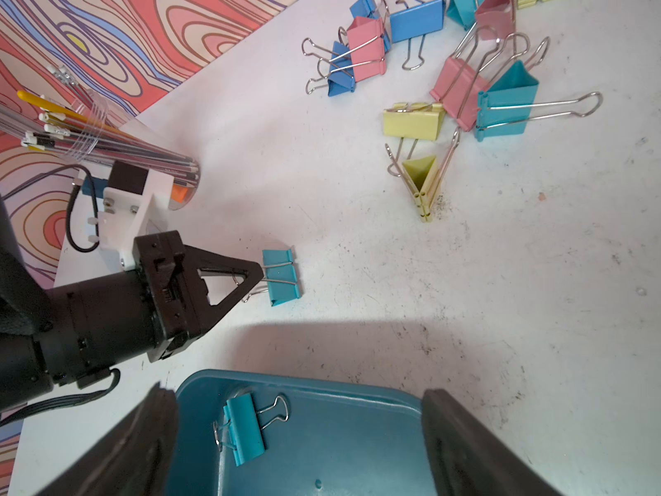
Question: Which sits closer to the frame's right border: the blue clip at column 244, row 443 or the pink binder clip at column 500, row 17?
[a] the pink binder clip
[b] the blue clip
Answer: [a]

Question: Which way does the blue clip at column 244, row 443 slide in the picture if it's pulled away from the pink binder clip at column 500, row 17, right or left?
[a] right
[b] left
Answer: [b]

